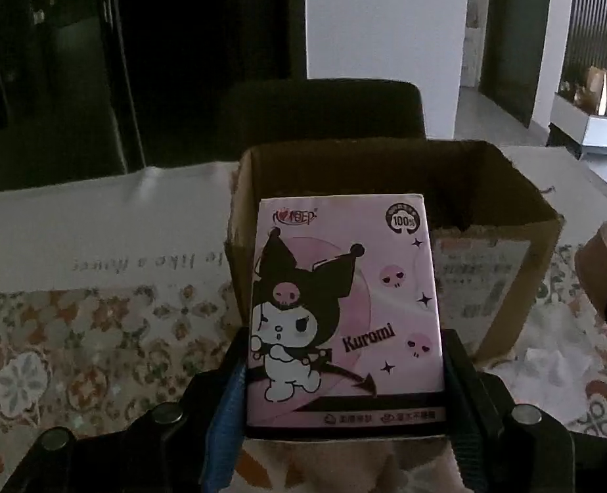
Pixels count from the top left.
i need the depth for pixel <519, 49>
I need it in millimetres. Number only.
2648
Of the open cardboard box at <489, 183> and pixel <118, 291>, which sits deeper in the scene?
pixel <118, 291>
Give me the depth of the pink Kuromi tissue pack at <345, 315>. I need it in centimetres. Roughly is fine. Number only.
10
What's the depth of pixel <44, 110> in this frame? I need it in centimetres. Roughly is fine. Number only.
148
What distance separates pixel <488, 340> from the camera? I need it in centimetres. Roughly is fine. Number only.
32
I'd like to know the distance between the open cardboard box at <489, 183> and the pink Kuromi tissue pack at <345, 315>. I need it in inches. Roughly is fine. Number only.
12
